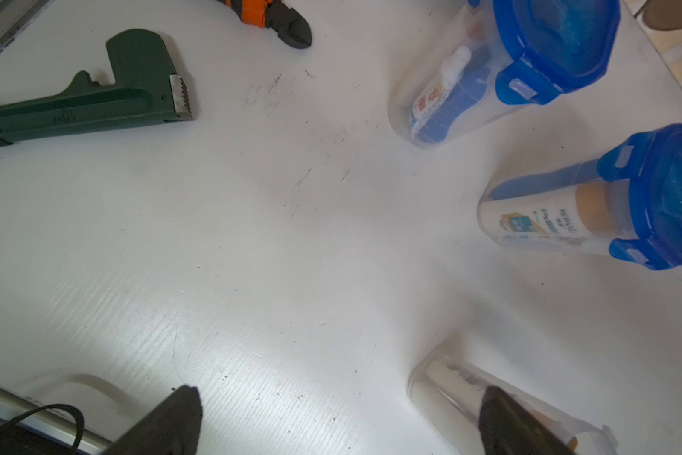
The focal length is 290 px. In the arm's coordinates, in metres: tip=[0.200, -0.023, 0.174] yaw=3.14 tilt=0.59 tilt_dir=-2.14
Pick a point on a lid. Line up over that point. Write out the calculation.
Lid: at (667, 162)
Spot straight below the gripper: (276, 305)
Error right in the picture ~ 0.218 m
Error up in the picture ~ 0.095 m
Picture right, in the arm's axes = (cos(yaw), sin(yaw)) = (cos(3.14), sin(3.14)) = (-1.000, 0.002)
Picture up, in the arm's axes = (-sin(yaw), cos(yaw)) = (-0.002, -1.000)
Move = error right * picture right + error up * picture up = 0.218 * (-1.000, 0.002) + 0.095 * (-0.002, -1.000) = (-0.218, -0.095) m
Goal = tip + move = (0.200, -0.023) + (-0.218, -0.095) = (-0.018, -0.118) m
Length of the move = sqrt((-0.218)**2 + (-0.095)**2) = 0.238 m
Lined up already (within 0.02 m)? 0.238 >= 0.02, so no
